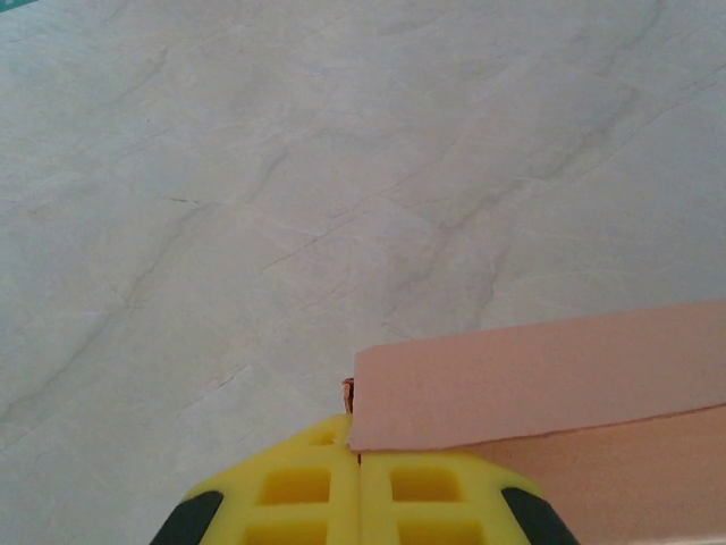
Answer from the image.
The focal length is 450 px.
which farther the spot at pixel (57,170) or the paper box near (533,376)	the spot at pixel (57,170)
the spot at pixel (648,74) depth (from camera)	11 inches
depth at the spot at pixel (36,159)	11 inches
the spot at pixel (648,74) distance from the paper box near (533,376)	11 inches
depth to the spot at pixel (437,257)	9 inches
